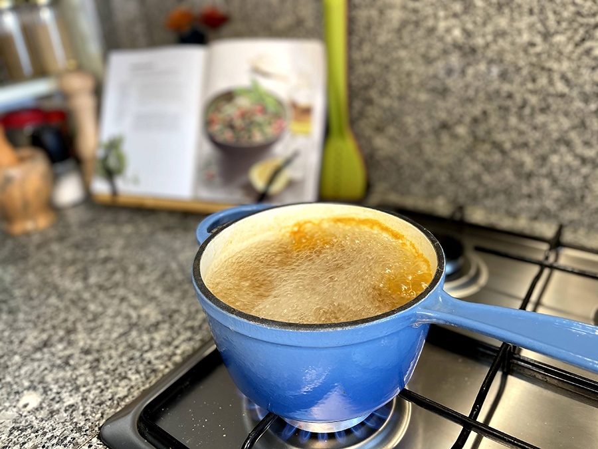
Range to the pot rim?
The pot rim appears at a camera distance of 61.4 cm.
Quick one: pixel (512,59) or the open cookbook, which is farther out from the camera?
When the open cookbook and pixel (512,59) are compared by camera distance, the farther is the open cookbook.
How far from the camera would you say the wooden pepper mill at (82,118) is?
From the look of it, the wooden pepper mill at (82,118) is 115.8 cm from the camera.
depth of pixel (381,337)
The distance between the lens and pixel (381,337) is 62.1 cm.
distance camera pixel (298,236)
The distance from the camera to pixel (298,236) is 74.7 cm.
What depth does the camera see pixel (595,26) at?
The estimated depth of pixel (595,26) from the camera is 85.5 cm.
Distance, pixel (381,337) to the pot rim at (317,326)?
The Euclidean distance from pixel (381,337) to the pot rim at (317,326) measures 5.6 cm.
